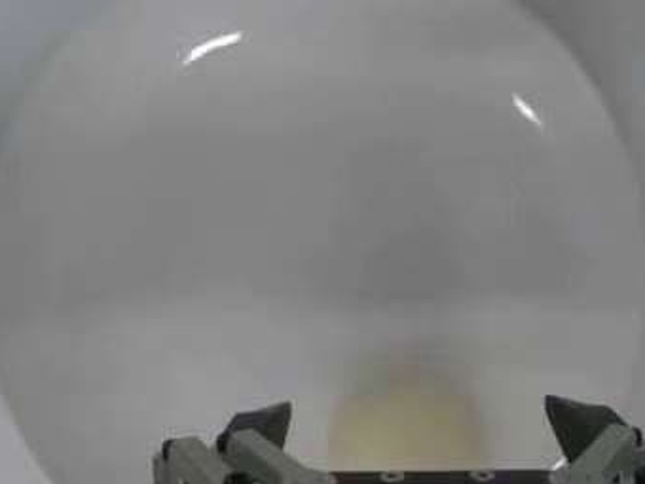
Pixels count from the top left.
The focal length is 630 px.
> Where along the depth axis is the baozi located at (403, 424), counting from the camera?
31.4 cm
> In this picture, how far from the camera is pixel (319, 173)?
31.3 cm
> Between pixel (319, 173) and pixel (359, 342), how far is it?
8.7 cm
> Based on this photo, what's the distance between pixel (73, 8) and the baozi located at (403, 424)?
25.7 cm
